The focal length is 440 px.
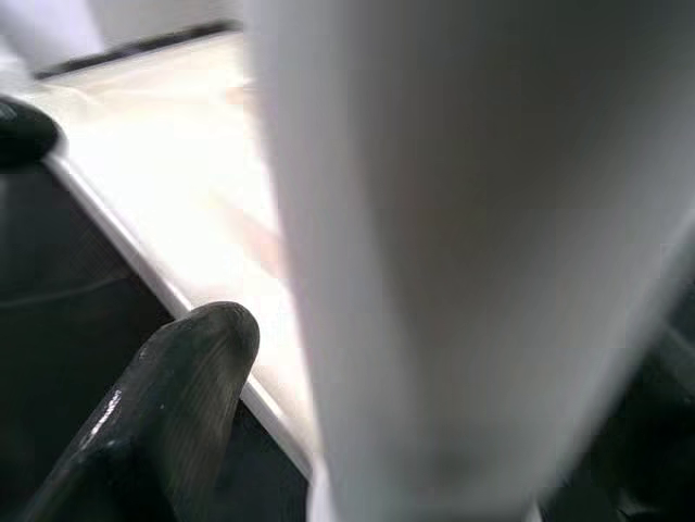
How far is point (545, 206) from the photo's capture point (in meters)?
0.08

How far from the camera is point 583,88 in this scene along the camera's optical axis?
0.08m

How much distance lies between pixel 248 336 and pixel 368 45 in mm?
64

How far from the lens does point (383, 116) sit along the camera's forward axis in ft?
0.29

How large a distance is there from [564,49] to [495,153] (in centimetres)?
2.0

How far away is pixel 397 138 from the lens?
0.280 ft

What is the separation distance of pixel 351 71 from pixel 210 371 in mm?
67

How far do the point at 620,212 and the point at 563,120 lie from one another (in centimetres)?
2.4

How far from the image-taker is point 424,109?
0.266 ft

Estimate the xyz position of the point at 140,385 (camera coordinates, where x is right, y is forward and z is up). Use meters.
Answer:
(-0.029, 0.062, -0.018)

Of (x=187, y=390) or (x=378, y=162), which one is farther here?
(x=378, y=162)

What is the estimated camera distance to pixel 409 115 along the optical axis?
0.08m

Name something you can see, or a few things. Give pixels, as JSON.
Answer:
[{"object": "leg", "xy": [434, 238]}]

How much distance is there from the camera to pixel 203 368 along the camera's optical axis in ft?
0.23

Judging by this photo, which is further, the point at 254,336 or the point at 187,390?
the point at 254,336

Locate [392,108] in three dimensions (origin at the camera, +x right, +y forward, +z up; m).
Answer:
(0.009, 0.085, 0.029)

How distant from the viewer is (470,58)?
75 millimetres
